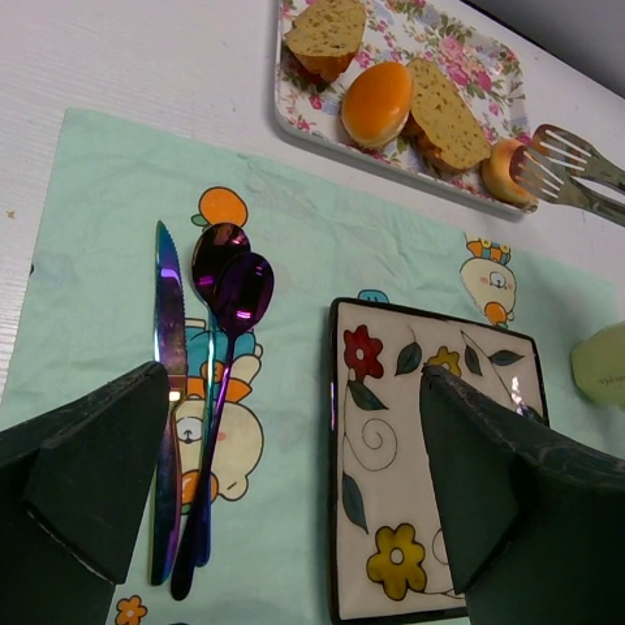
How wide does the hand have to open to take the round bun seen at [376, 100]?
(a) 8.9 centimeters (b) 5.5 centimeters
=> (b) 5.5 centimeters
Find the real distance, not the image one, between the brown slice seen at [448, 136] and the round bun seen at [376, 100].
(a) 16.6 centimeters (b) 9.2 centimeters (c) 30.2 centimeters (d) 5.1 centimeters
=> (b) 9.2 centimeters
Looking at this photo, is the tray seen at [402, 31] or the round bun seen at [376, 100] farther from where the picture was taken?
(a) the round bun (b) the tray
=> (b) the tray
Estimate the camera's range to the brown slice seen at [448, 136].
(a) 20.9 centimeters (b) 100.6 centimeters (c) 45.8 centimeters (d) 9.5 centimeters
=> (c) 45.8 centimeters
